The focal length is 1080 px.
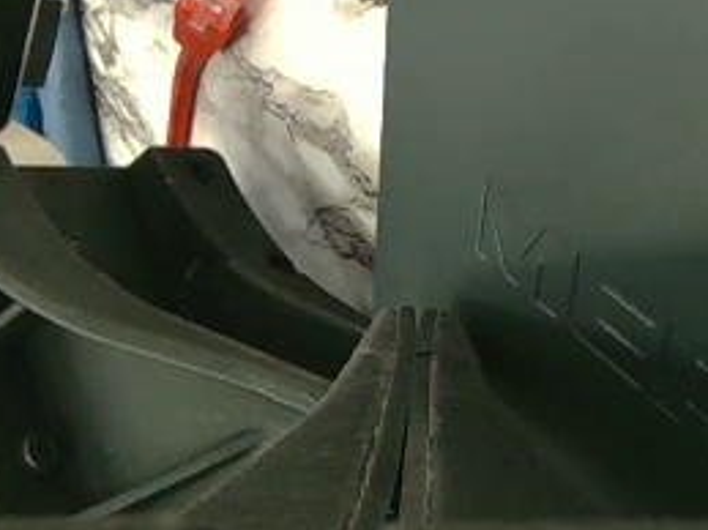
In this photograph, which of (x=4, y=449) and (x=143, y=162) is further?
(x=143, y=162)

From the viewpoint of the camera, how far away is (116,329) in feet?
0.591

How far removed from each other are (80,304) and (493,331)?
7.7cm

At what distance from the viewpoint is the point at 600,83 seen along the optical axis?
10.7cm

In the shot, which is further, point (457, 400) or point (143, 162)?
point (143, 162)

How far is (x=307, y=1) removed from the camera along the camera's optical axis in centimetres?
21.6

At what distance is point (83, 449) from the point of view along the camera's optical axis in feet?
0.627

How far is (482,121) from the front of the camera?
0.423ft

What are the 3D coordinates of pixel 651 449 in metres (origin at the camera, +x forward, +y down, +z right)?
(0.116, 0.020, 0.033)

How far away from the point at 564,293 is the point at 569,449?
0.021 m

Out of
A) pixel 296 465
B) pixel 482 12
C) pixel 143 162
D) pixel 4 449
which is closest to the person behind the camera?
pixel 296 465

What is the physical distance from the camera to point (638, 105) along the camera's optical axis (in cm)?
10.3

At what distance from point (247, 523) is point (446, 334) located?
0.057 metres

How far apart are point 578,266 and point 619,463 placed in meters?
0.024

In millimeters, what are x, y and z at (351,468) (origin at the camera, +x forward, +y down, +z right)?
(91, 17, 0)

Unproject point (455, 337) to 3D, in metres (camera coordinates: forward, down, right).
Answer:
(0.131, 0.009, 0.012)

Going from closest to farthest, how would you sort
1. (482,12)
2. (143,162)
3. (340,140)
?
1. (482,12)
2. (340,140)
3. (143,162)

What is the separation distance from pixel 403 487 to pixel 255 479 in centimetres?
1.2

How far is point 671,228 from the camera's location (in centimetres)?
10.4

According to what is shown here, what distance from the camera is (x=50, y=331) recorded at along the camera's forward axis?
196 mm

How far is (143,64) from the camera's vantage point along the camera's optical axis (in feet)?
1.045

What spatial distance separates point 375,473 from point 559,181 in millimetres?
44

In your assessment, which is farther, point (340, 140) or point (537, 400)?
point (340, 140)
